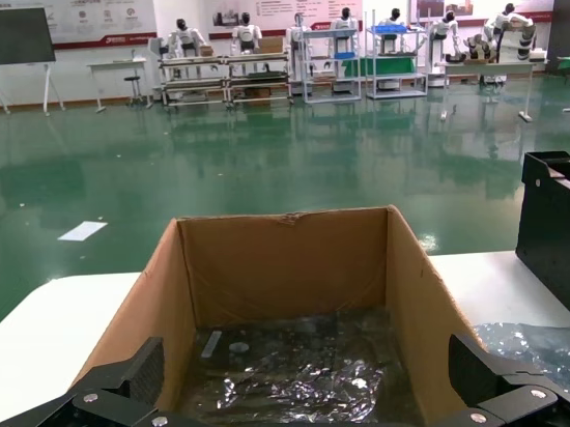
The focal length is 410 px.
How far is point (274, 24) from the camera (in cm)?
673.6
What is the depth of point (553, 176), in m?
0.511
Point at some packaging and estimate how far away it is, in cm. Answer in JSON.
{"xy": [565, 354], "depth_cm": 42.9}
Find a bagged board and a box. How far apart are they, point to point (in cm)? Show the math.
Bagged board: pixel (306, 370), depth ~ 40.9 cm
Box: pixel (286, 265), depth ~ 46.5 cm
Difference in the image plane ~ 9.6 cm
Depth difference = 46.5 - 40.9 = 5.6 cm
Total distance = sqrt(difference in the image plane**2 + depth difference**2) = sqrt(9.6**2 + 5.6**2) = 11.1 cm
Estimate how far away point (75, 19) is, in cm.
649.4
